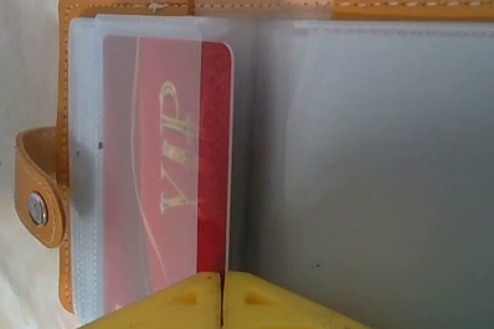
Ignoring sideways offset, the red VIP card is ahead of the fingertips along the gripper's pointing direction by 0.9 inches.
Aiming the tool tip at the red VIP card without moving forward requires 0.4 inches to the left and 1.4 inches up.
